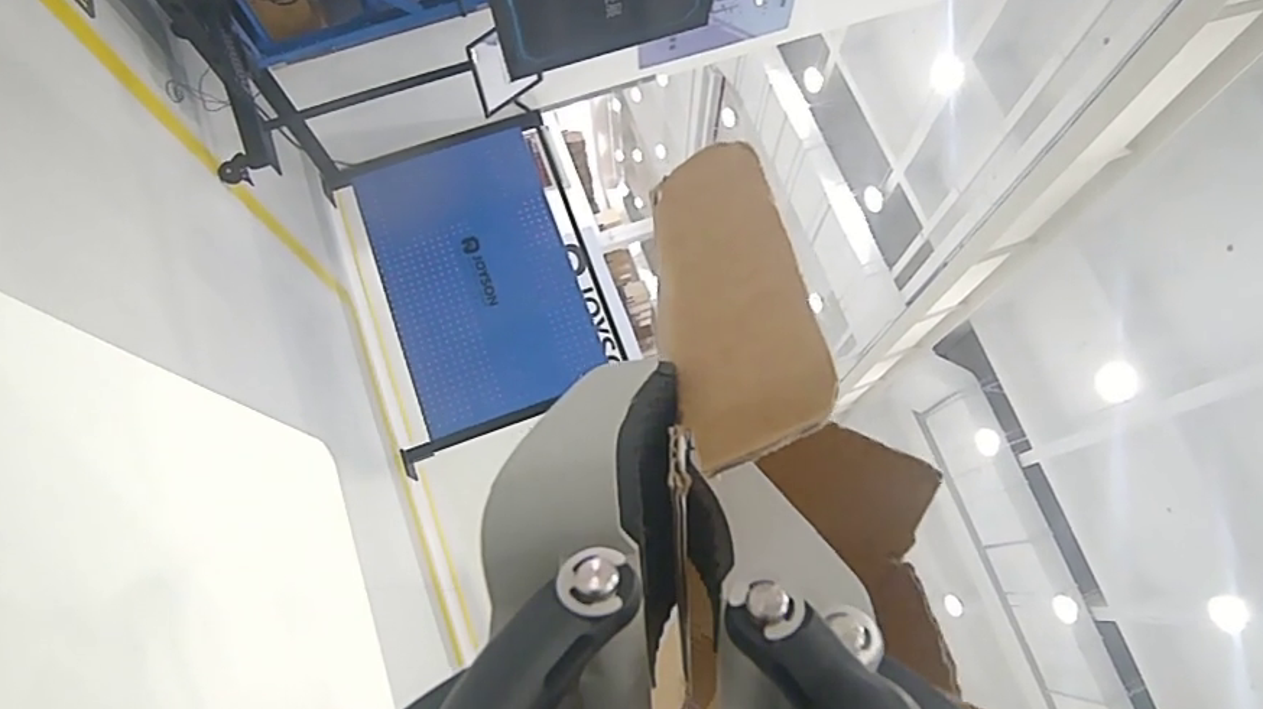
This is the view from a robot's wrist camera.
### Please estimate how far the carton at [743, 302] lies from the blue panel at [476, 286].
Approx. 3.36 meters.

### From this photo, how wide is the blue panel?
Approx. 0.86 meters.

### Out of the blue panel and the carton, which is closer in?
The carton.

